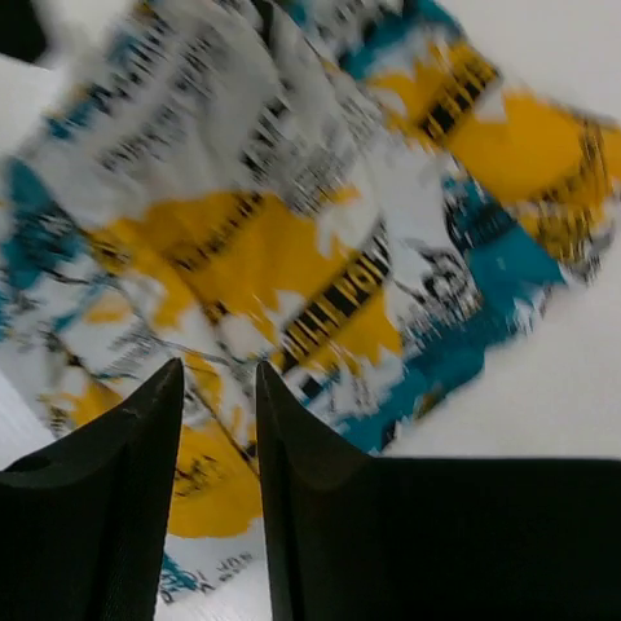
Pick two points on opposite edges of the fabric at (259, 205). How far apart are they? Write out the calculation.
Real size ≈ 23.4 cm
Edge pixels: (116, 34), (429, 408)
Apparent size = sqrt((429 - 116)^2 + (408 - 34)^2) = 488 px
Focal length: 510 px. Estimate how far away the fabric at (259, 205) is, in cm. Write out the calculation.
Distance from the camera = focal length * real size / apparent size = 510 * 23.4 / 488 = 24.5 cm
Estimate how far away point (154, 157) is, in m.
0.230
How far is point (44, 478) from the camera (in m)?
0.065
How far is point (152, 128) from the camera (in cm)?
22.8
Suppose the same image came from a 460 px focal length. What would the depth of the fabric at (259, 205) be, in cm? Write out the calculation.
Distance from the camera = focal length * real size / apparent size = 460 * 23.4 / 488 = 22.1 cm
